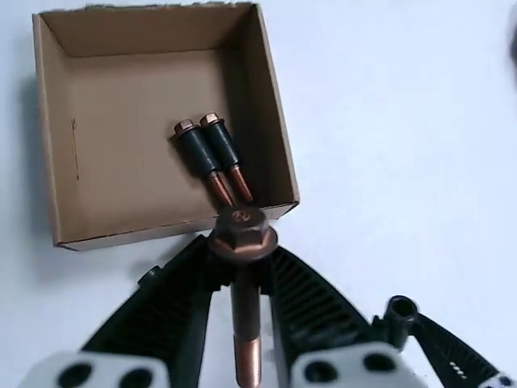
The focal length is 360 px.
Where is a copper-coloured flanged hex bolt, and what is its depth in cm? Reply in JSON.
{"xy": [216, 132], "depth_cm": 29.7}
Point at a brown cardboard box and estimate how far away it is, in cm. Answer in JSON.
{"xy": [128, 72], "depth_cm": 31.7}
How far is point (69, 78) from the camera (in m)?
0.300
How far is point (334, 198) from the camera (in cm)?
31.9
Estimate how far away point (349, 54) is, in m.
0.361
